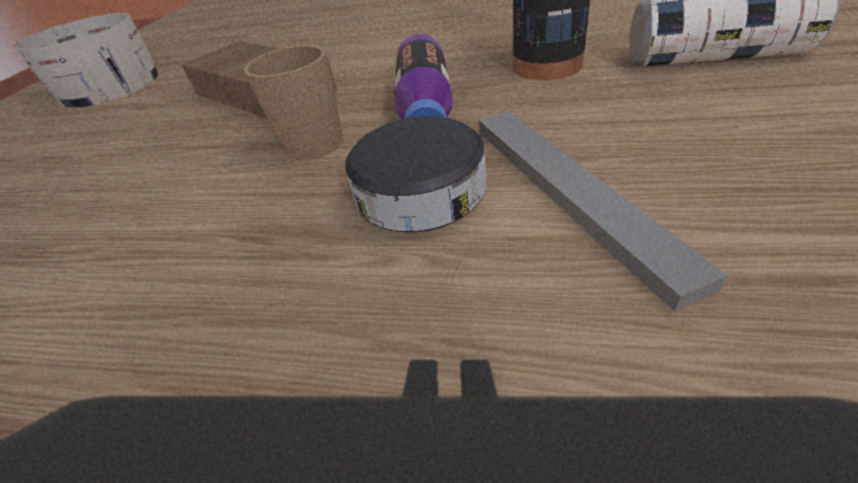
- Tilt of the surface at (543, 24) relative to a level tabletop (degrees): 90
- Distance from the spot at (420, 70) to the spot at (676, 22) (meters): 0.204
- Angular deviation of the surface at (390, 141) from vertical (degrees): 90
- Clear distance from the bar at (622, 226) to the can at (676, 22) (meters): 0.130
